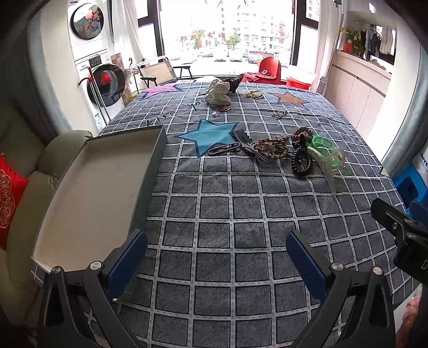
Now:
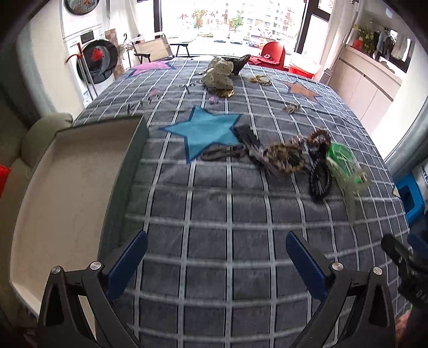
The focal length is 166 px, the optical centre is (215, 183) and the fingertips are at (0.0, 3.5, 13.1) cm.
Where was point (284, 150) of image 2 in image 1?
[270, 144]
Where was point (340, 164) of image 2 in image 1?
[320, 151]
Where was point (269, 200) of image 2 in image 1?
[259, 178]
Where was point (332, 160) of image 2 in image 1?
[312, 148]
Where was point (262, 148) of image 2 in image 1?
[253, 144]
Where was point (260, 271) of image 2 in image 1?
[255, 224]
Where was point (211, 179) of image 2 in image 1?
[216, 166]
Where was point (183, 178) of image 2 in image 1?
[195, 167]
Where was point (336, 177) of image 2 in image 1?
[318, 161]
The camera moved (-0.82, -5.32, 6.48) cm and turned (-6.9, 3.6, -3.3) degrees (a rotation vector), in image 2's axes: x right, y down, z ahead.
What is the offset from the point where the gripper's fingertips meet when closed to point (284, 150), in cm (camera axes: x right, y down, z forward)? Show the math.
In image 1: (270, 144)
Lens distortion: small
With the camera's turn undone = (270, 144) rotated by (6.9, -3.6, 3.3) degrees = (263, 126)
Disparity in y = 126 - 150 = -24 px
Pixels from centre = 126 - 183 = -57 px
Depth = (focal length · move down - pixels from centre · move ahead) / disparity = (166 · (-5.32) - (-57) · 6.48) / (-24) = (-883.12 - (-369.36)) / (-24) = -513.76 / (-24) = 21.4 cm
Right of the camera ≈ 9.6 cm
Down from the camera ≈ -4.5 cm
Offset = (right, down, depth) - fingertips = (9.6, -4.5, 21.4) - (0.0, 3.5, 13.1) = (9.6, -8.0, 8.3) cm
Between the fingers? no
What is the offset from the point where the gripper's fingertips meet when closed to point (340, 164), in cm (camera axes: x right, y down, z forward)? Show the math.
In image 1: (320, 151)
Lens distortion: too large to triangulate
Estimated depth ≈ 20.2 cm
Right of the camera ≈ 19.3 cm
Down from the camera ≈ -2.9 cm
Offset = (right, down, depth) - fingertips = (19.3, -2.9, 20.2) - (0.0, 3.5, 13.1) = (19.3, -6.4, 7.1) cm
Between the fingers? no
